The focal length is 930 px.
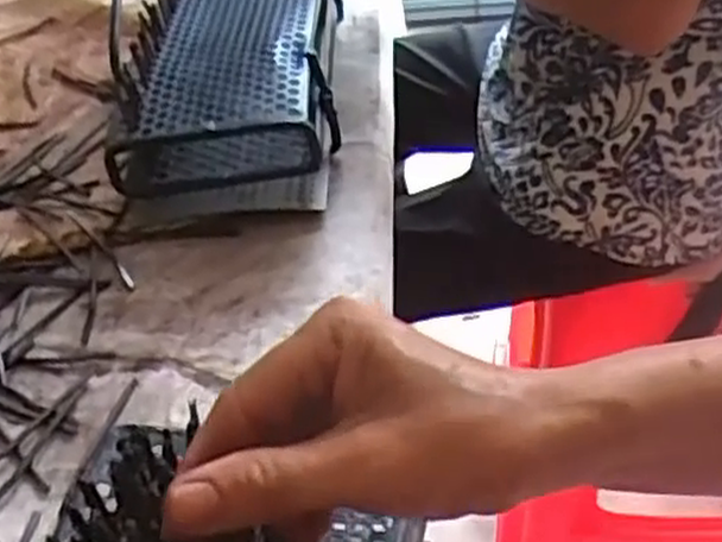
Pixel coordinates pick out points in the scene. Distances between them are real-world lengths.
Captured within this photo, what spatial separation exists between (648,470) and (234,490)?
0.146 m

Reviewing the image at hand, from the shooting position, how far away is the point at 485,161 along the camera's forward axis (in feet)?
2.763

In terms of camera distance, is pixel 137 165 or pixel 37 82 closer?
pixel 137 165

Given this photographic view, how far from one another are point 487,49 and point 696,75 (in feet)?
1.220

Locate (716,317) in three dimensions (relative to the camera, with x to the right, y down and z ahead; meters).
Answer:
(0.323, 0.043, 0.831)

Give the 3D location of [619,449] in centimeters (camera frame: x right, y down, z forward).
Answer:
(8.6, 5.9, 30.8)

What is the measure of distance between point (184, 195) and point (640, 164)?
1.171 ft

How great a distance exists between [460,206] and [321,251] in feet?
0.612

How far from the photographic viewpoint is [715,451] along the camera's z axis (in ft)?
1.071

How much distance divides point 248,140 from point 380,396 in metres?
0.408

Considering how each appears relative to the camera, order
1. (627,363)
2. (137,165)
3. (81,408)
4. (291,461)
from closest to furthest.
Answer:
(291,461), (627,363), (81,408), (137,165)

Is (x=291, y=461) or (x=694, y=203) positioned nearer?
(x=291, y=461)

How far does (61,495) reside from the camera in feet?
1.692

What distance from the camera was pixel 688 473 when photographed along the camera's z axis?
330 mm

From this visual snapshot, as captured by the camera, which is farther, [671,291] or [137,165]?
[671,291]

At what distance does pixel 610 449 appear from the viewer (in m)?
0.306

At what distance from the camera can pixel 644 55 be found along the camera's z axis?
699mm

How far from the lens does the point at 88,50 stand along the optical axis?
0.935 meters

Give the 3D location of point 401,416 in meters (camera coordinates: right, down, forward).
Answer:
(0.012, 0.044, 0.282)

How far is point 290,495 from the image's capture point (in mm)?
276

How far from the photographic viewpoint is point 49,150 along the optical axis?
0.802 metres

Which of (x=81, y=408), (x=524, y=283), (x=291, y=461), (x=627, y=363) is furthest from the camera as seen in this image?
(x=524, y=283)

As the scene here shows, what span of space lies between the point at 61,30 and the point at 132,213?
0.411m
